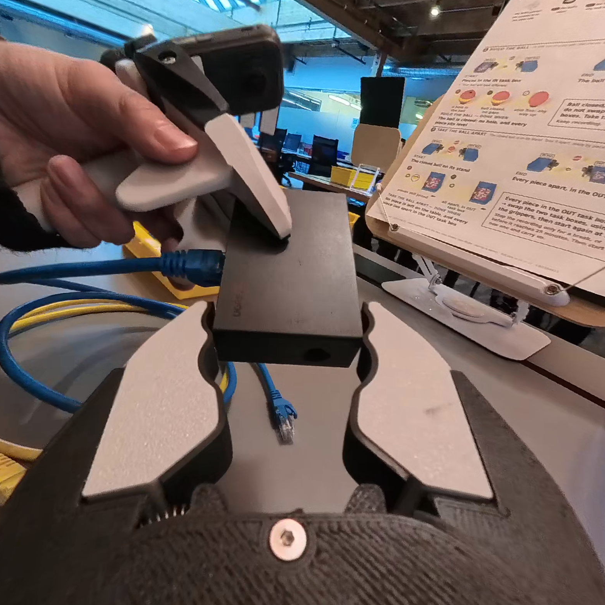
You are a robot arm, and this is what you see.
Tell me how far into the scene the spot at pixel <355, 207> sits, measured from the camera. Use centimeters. Depth: 222.6 centimeters.
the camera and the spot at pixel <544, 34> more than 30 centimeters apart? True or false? True
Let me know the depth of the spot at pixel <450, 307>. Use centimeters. Its depth is about 49.2 centimeters.
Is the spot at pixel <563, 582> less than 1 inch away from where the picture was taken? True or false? False
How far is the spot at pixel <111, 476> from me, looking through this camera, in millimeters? It's about 59 millimeters away.
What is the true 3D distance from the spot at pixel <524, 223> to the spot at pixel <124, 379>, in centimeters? Roughly 42.2 centimeters.
